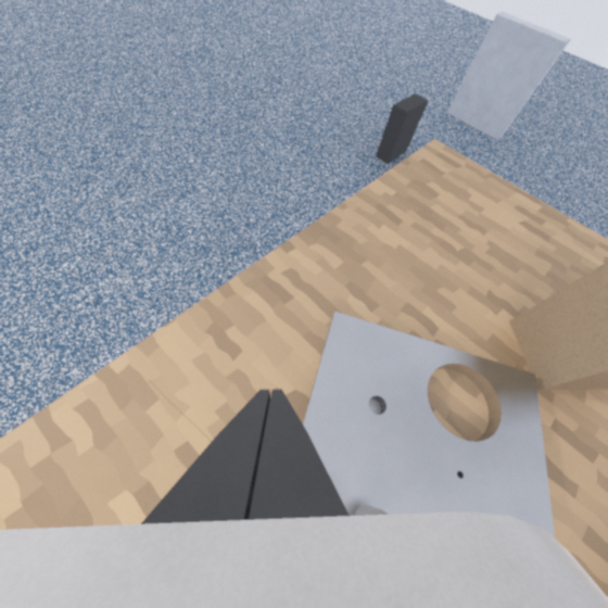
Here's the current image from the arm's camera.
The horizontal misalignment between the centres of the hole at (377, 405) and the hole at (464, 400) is 2.4 inches.
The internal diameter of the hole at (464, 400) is 2.0 inches.
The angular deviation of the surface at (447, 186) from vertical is 90 deg.
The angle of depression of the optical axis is 60 deg.
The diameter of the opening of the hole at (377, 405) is 0.5 inches.
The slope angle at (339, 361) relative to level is 0 deg.
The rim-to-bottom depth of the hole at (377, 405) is 0.4 inches.
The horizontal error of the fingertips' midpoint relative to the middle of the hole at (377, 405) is 2.8 inches.
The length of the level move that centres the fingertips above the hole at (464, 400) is 5.1 inches.
